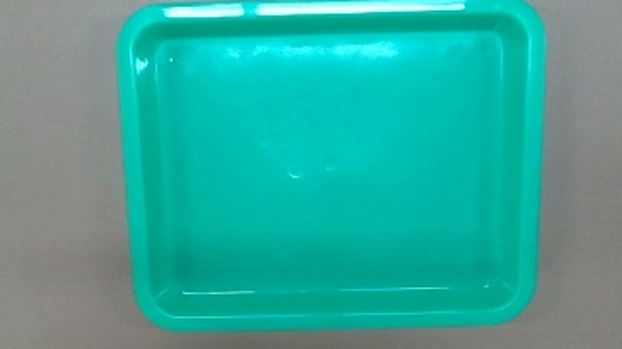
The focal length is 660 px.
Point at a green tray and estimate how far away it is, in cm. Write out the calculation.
Location: (334, 154)
Edge pixels: (126, 169), (541, 158)
Span in pixels = √((541 − 126)² + (169 − 158)²) = 415 px
Real span ≈ 33.4 cm
Distance from the camera = focal length × real span ÷ span in pixels = 660 × 33.4 ÷ 415 = 53.1 cm
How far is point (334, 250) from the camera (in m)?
0.576
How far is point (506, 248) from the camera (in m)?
0.562
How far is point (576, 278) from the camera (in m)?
0.580
